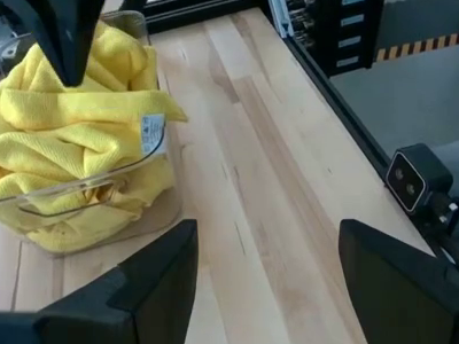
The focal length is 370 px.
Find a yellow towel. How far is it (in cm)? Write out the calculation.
Location: (55, 135)
Edges: (7, 75), (142, 212)
Size in the image = sqrt((142 - 7)^2 + (212 - 75)^2) = 192 px
Physical size: about 17.1 cm
Depth = focal length * physical size / size in the image = 370 * 17.1 / 192 = 33.0 cm
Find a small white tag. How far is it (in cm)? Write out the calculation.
Location: (153, 120)
Edges: (153, 115), (153, 150)
Size in the image = 150 - 115 = 35 px
Physical size: about 2.9 cm
Depth = focal length * physical size / size in the image = 370 * 2.9 / 35 = 30.7 cm
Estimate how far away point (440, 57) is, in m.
1.842
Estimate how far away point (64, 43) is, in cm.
25.8
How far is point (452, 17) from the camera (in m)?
2.013
